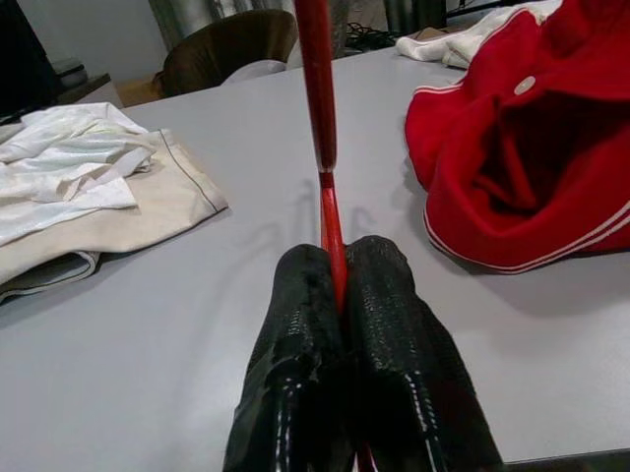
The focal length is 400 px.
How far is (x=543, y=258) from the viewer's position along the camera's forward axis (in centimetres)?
17.9

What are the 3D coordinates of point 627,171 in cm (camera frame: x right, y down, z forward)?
(12.6, -2.5, 16.0)

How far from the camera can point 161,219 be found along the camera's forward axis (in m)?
0.279

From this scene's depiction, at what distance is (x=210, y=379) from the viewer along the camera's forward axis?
170mm

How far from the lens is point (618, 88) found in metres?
0.160

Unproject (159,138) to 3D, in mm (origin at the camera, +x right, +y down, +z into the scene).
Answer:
(-150, -93, 388)

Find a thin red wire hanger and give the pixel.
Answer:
[317, 88]

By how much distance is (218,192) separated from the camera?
0.305 m

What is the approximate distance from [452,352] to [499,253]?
0.136m

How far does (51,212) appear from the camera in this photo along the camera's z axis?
0.882ft

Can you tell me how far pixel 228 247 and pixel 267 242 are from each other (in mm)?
24

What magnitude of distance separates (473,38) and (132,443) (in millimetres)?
527

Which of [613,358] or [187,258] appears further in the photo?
[187,258]

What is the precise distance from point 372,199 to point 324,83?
0.215 metres

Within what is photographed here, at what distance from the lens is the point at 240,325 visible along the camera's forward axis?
0.637 ft

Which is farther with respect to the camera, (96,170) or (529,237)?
(96,170)

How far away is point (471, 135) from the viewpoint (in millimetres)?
211

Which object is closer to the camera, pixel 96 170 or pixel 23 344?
pixel 23 344
